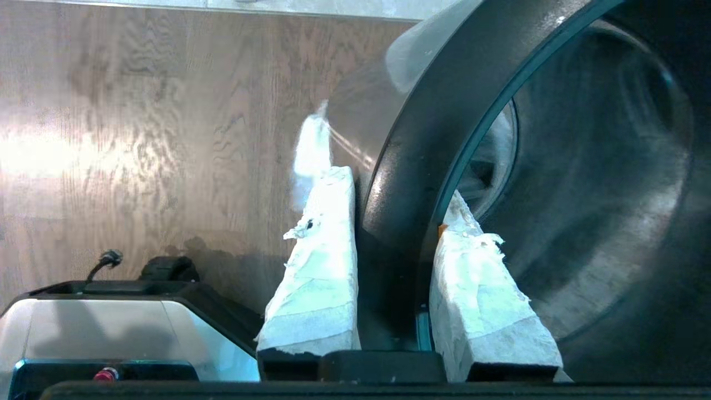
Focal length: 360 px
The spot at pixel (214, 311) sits 55 centimeters from the camera.
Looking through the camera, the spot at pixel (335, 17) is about 72 centimeters away.
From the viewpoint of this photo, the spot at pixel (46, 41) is 72 centimeters away.
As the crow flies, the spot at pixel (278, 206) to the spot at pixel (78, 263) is 46 centimeters.
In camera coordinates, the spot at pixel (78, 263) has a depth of 78 centimeters.
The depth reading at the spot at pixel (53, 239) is 77 centimeters.
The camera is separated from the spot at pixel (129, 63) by 72 centimeters.
